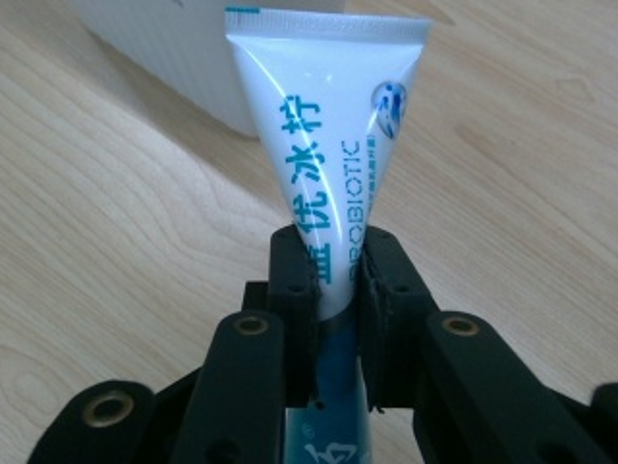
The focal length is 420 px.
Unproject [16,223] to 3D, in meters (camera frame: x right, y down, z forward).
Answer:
(-0.146, -0.004, 0.202)

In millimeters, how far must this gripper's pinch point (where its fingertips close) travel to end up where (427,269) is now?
105

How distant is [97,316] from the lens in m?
0.193

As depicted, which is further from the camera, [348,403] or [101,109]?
[101,109]

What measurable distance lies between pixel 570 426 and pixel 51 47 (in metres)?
0.277

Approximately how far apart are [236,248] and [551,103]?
0.594 ft

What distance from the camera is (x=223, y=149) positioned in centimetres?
21.4

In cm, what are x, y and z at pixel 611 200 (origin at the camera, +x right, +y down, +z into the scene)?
(15.0, -1.6, 21.4)

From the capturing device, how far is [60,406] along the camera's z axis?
0.183 m

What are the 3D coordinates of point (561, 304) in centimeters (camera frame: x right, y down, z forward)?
(11.8, 3.4, 20.1)

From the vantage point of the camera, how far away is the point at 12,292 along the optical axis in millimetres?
194

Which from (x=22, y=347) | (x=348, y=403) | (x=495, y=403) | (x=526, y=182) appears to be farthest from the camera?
(x=526, y=182)

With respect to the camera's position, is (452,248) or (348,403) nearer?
(348,403)

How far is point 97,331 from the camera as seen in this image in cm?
19.1

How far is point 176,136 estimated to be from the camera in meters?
0.215

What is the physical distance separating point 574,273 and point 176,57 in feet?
0.677

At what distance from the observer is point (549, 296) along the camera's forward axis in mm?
202

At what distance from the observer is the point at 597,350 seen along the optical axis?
0.197m

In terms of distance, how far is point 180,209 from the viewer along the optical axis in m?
0.206

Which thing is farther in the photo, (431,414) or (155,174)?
(155,174)

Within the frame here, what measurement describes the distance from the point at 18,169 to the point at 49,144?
0.020m

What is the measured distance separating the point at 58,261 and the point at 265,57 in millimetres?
169

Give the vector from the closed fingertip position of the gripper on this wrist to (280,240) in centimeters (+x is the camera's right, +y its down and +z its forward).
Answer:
(-1.1, -0.4, -1.8)

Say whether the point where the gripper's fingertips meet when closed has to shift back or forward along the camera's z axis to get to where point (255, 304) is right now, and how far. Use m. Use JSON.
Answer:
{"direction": "back", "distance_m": 0.029}

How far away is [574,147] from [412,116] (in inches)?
3.31

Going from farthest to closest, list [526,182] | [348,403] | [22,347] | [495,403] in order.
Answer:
[526,182]
[22,347]
[348,403]
[495,403]

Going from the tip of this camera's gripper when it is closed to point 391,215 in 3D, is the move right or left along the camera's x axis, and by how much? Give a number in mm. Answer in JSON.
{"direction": "right", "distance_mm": 36}
